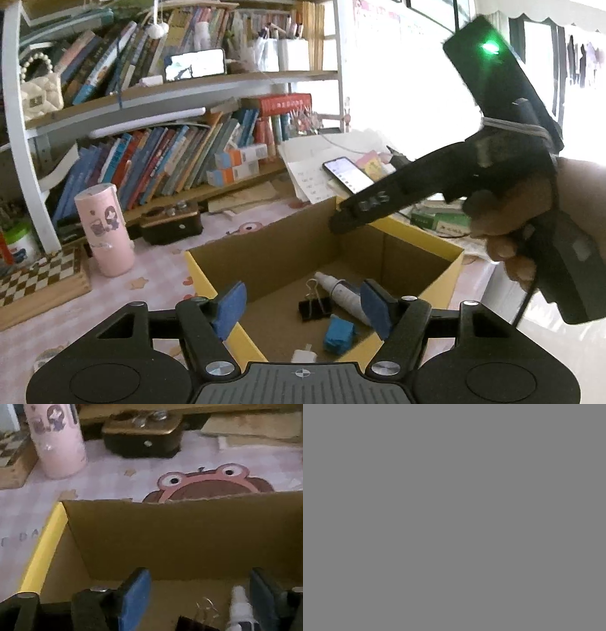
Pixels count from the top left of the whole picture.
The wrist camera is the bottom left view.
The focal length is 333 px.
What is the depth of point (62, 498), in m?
0.51
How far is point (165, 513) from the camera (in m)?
0.30
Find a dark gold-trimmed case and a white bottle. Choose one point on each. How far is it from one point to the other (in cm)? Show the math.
Dark gold-trimmed case: pixel (143, 434), depth ≈ 55.2 cm
White bottle: pixel (239, 627), depth ≈ 28.2 cm
Difference in the image plane ≈ 25.8 cm
Depth difference = 55.2 - 28.2 = 27.0 cm
Total distance = √(difference in the image plane² + depth difference²) = √(25.8² + 27.0²) = 37.3 cm
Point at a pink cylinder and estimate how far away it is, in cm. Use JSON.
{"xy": [54, 427], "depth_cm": 49.5}
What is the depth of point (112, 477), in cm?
54.2
